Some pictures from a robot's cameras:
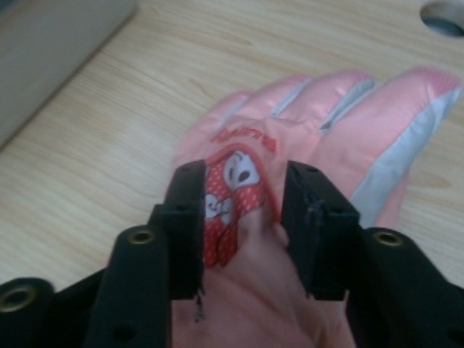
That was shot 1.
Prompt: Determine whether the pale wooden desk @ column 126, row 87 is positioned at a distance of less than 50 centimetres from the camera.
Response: yes

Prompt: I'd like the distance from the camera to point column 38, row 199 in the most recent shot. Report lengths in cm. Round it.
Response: 20 centimetres

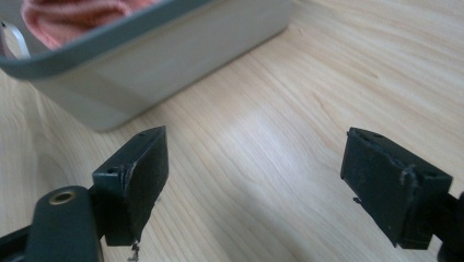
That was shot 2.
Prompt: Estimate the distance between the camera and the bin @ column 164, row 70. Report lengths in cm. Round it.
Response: 20 centimetres

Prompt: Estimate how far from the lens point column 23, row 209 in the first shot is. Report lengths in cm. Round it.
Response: 19 centimetres

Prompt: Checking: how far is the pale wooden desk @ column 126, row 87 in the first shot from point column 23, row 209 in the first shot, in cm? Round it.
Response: 11 centimetres

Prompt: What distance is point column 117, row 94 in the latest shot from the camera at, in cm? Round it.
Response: 19 centimetres

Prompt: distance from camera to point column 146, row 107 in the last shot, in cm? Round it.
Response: 22 centimetres

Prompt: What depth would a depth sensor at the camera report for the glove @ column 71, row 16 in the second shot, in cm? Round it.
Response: 24 centimetres

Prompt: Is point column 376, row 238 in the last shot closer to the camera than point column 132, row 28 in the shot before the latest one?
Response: yes

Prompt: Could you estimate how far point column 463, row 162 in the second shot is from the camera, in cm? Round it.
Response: 17 centimetres

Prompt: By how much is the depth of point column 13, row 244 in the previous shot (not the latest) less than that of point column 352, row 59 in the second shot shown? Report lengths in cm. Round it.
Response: 5 centimetres

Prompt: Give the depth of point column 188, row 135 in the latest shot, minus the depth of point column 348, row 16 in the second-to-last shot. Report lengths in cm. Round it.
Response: -8 centimetres

